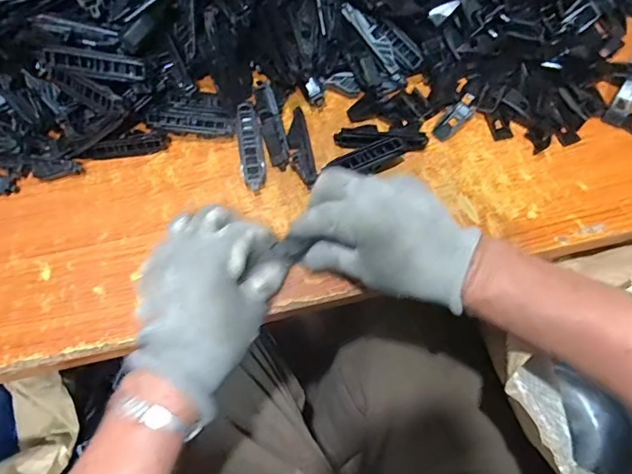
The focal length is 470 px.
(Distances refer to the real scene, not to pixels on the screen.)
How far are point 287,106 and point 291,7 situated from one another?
0.281ft

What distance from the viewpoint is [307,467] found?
0.47 meters

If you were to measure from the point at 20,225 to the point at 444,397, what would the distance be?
41.0 centimetres

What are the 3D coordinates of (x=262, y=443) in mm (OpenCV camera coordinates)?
(-53, 205, 465)

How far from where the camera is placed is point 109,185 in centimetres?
41.0

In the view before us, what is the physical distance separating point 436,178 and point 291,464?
1.010 feet

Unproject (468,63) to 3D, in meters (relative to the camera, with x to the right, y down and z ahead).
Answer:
(0.143, -0.164, 0.442)

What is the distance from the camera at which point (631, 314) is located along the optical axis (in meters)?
0.28

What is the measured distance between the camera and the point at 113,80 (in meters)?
0.38

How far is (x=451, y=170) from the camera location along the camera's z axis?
419 millimetres

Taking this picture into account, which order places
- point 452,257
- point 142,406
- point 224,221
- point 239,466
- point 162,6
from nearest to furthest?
1. point 142,406
2. point 452,257
3. point 224,221
4. point 162,6
5. point 239,466

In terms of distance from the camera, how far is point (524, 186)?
412 millimetres

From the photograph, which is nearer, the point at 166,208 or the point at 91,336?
the point at 91,336

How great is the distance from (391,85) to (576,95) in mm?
166

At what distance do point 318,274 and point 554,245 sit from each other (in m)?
0.20

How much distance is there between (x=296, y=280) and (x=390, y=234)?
0.10 m

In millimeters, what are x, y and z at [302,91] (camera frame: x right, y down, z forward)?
(-13, -136, 439)

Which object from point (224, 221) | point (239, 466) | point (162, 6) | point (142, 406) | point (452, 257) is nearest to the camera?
point (142, 406)

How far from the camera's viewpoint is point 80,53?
36.6 centimetres

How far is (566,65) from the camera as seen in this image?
43.5 centimetres

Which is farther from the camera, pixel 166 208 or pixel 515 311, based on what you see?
pixel 166 208

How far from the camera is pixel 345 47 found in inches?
16.88

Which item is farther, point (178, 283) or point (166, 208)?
point (166, 208)
